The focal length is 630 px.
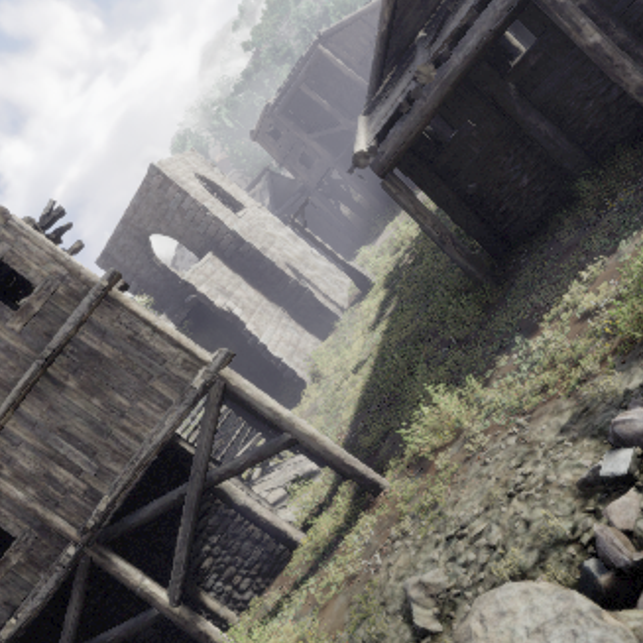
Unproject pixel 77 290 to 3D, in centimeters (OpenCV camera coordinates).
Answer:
(-512, -63, 1280)

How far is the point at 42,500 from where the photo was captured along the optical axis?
11895mm

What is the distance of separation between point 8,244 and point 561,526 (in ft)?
36.9

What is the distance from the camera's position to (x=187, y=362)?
13102mm

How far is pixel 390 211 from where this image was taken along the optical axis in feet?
149

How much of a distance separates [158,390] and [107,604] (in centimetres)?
573

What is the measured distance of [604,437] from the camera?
8867mm

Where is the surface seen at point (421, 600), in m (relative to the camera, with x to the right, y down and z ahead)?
(1.47, 4.15, 9.08)

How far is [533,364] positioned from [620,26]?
7.99 metres

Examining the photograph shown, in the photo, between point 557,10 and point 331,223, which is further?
point 331,223

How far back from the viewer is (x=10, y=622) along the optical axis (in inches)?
438

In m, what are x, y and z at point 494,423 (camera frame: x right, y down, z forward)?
(2.96, 1.89, 11.53)

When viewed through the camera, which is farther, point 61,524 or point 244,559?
point 244,559

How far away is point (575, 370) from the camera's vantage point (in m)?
10.8

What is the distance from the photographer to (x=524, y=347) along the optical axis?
1281 cm

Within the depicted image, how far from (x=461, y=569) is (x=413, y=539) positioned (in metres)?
1.71

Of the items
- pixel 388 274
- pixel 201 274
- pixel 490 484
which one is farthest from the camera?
pixel 388 274

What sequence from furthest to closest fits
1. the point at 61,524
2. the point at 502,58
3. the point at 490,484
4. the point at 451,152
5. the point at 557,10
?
the point at 451,152, the point at 502,58, the point at 557,10, the point at 61,524, the point at 490,484

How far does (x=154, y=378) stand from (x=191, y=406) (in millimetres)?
981

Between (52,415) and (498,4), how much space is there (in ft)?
39.5

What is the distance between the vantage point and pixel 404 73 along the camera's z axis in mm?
17169

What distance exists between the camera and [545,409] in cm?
1061
